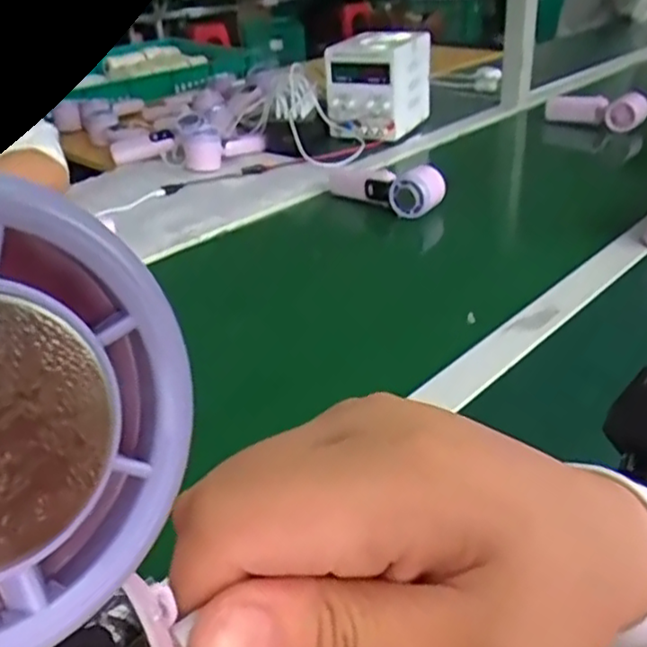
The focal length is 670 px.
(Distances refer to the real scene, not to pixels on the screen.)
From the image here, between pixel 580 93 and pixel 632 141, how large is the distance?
134 mm

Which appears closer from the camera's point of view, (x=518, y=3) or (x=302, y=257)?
(x=302, y=257)

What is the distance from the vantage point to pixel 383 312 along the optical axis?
998mm

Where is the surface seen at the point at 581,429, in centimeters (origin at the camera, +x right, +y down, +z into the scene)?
(29.4, 12.0, 76.4)

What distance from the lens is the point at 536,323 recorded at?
60.9 centimetres

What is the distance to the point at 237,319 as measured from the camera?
1083 millimetres

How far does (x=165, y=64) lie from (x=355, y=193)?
52.22 inches

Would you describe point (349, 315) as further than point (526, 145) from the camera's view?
No

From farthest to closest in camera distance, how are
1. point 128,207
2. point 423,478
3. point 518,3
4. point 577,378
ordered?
point 518,3, point 128,207, point 577,378, point 423,478

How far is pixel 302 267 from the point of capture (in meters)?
1.03

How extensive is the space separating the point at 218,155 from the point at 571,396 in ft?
2.21

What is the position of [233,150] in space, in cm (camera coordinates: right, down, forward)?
(-15.1, -29.0, 112.5)

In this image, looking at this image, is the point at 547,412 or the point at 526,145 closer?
the point at 547,412

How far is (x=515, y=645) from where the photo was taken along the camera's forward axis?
11.6 cm

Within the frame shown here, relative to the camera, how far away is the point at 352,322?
102.9 cm

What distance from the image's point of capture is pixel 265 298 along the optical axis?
3.464 ft

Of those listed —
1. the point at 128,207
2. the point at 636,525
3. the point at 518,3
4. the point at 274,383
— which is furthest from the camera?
the point at 518,3

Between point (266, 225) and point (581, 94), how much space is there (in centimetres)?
71.0

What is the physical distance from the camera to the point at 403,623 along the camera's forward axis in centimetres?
12.1

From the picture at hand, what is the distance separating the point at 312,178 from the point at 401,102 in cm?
27.3

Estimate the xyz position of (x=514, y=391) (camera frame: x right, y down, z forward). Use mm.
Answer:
(212, 75, 747)

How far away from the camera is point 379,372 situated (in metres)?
1.05

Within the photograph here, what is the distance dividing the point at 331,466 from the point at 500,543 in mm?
34
